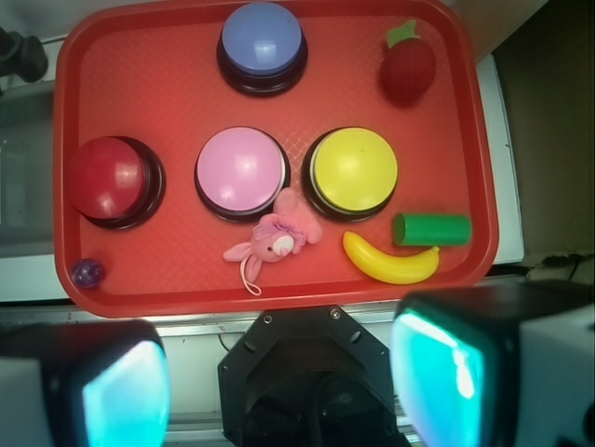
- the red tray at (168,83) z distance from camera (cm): 29.1
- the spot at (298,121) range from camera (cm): 29.2
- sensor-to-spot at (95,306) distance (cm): 26.5
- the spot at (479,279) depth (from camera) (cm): 28.1
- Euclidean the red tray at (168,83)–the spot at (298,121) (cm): 13.2
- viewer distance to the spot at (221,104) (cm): 29.1
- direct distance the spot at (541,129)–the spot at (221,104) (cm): 30.7
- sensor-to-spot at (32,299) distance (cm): 28.4
